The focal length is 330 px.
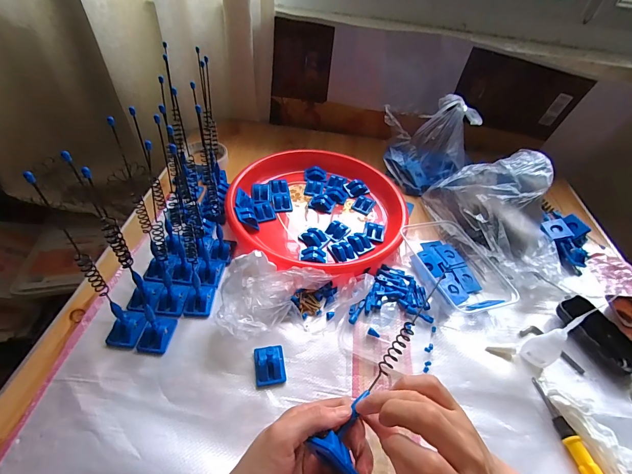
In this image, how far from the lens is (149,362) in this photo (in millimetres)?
383

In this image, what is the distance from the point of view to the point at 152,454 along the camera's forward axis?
0.320 m

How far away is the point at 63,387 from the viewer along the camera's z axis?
355mm

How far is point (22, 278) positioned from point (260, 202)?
2.314ft

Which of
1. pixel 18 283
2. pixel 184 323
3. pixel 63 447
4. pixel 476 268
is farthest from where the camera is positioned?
pixel 18 283

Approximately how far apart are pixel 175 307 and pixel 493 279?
1.528ft

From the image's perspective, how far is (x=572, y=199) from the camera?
0.696 m

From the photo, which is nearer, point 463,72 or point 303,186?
point 303,186

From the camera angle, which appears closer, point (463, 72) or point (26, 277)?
point (463, 72)

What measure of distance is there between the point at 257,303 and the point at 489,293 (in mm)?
357

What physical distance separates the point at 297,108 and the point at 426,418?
2.424 feet

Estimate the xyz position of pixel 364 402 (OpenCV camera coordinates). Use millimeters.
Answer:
(38, 128, 259)

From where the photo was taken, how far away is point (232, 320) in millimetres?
395

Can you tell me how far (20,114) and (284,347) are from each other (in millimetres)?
898

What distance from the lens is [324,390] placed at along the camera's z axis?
383mm

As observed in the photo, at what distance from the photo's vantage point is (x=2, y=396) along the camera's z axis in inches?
13.63

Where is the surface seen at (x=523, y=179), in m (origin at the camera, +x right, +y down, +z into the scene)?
(0.323, -0.090, 0.519)

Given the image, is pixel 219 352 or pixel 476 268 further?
pixel 476 268

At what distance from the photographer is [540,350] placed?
16.51 inches

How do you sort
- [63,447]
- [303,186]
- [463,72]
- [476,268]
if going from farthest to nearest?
[463,72], [303,186], [476,268], [63,447]

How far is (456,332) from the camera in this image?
459mm

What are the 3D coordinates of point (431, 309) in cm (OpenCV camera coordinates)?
(16.2, 10.2, 46.8)

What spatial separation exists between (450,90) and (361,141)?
0.216 m
